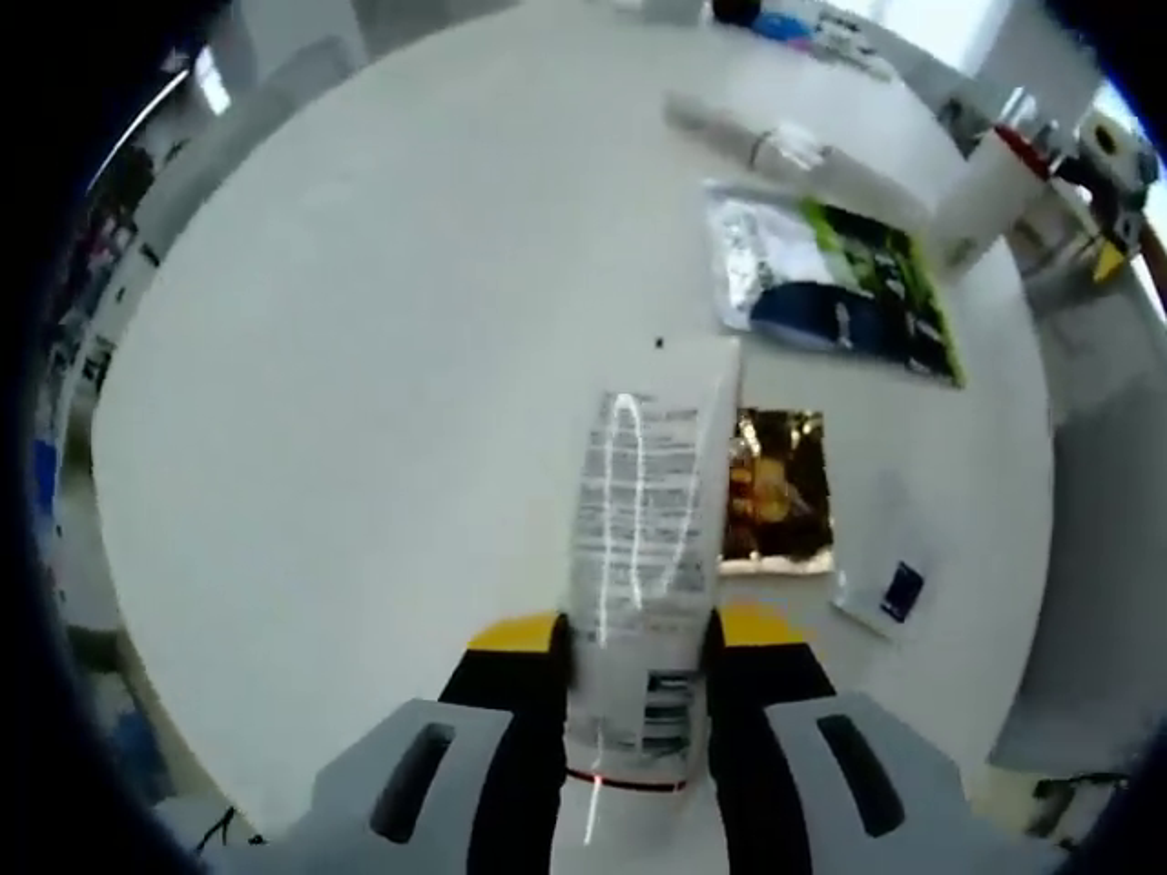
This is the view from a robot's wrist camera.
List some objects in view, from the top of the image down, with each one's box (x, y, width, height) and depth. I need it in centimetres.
1. white tube: [664, 93, 166, 100], 17.5 cm
2. green and blue packet: [706, 182, 259, 204], 16.5 cm
3. gold foil packet: [720, 408, 115, 168], 13.4 cm

